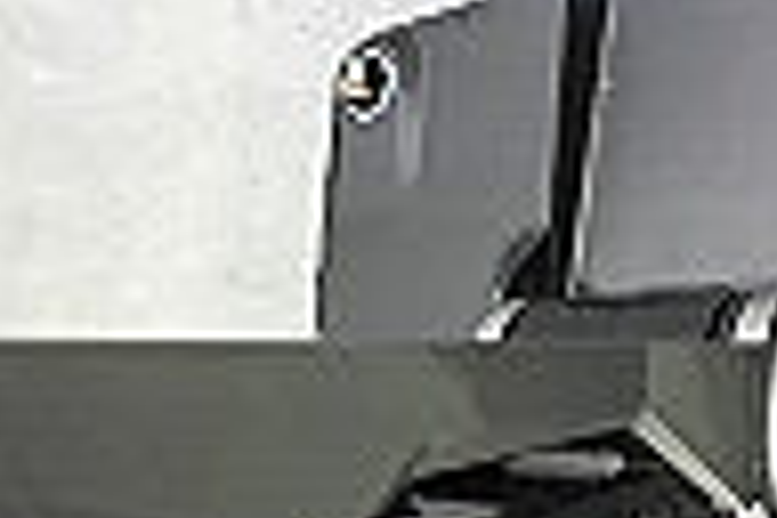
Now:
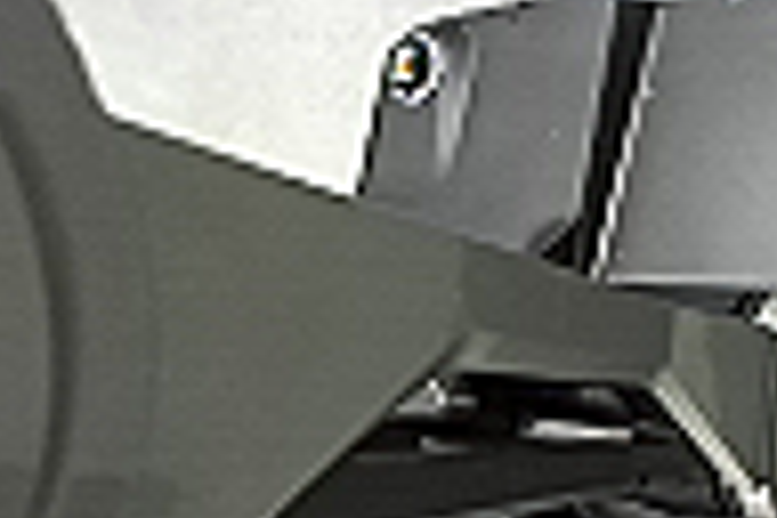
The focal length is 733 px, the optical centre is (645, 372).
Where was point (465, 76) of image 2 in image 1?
[420, 87]
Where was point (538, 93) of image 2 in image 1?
[495, 100]
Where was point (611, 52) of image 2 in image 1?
[565, 52]
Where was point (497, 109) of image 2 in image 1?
[455, 120]
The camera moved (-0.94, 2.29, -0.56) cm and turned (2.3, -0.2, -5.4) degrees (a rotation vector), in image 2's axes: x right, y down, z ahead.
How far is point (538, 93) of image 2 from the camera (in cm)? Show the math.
Same point in image 1: (495, 100)
Lens distortion: small
Without the rotation = (495, 100) rotated by (-2.3, 0.2, 5.4) degrees = (524, 121)
Disparity in y = 121 - 93 = 28 px
Pixels from centre = 121 - 372 = -251 px
Depth = (focal length * move down - pixels from centre * move ahead) / disparity = (733 * 2.29 - (-251) * (-0.56)) / 28 = (1678.57 - 140.56) / 28 = 1538.01 / 28 = 54.9 cm
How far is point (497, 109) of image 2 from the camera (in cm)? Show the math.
Same point in image 1: (455, 120)
Lens distortion: small
Without the rotation = (455, 120) rotated by (-2.3, 0.2, 5.4) degrees = (483, 136)
Disparity in y = 136 - 109 = 27 px
Pixels from centre = 136 - 372 = -236 px
Depth = (focal length * move down - pixels from centre * move ahead) / disparity = (733 * 2.29 - (-236) * (-0.56)) / 27 = (1678.57 - 132.16) / 27 = 1546.41 / 27 = 57.3 cm
